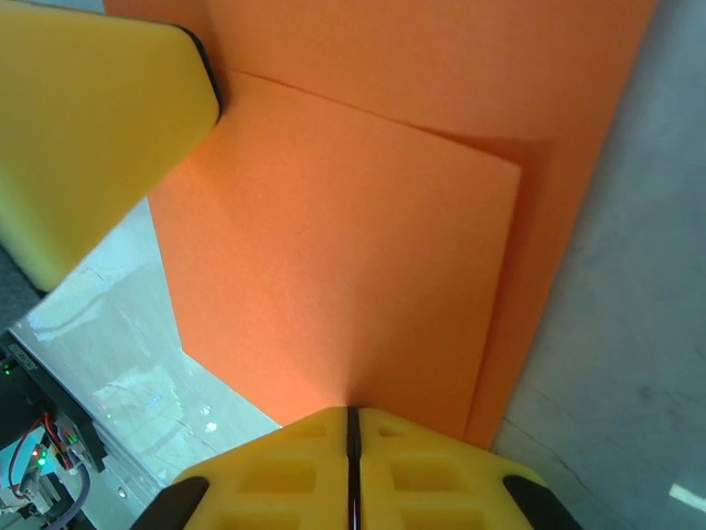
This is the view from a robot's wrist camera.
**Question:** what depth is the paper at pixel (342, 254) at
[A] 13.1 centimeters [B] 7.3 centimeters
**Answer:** [B] 7.3 centimeters

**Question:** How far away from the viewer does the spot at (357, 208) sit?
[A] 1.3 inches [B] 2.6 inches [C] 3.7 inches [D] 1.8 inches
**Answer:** [B] 2.6 inches

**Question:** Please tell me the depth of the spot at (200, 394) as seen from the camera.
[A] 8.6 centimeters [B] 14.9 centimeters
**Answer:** [B] 14.9 centimeters

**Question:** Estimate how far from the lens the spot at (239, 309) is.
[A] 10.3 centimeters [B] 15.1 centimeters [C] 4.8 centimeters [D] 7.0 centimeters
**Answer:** [A] 10.3 centimeters

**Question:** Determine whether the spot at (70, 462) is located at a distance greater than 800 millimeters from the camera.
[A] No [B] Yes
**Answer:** [A] No

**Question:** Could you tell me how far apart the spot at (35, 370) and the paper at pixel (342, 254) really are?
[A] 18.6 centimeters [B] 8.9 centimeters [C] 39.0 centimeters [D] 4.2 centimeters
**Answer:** [C] 39.0 centimeters

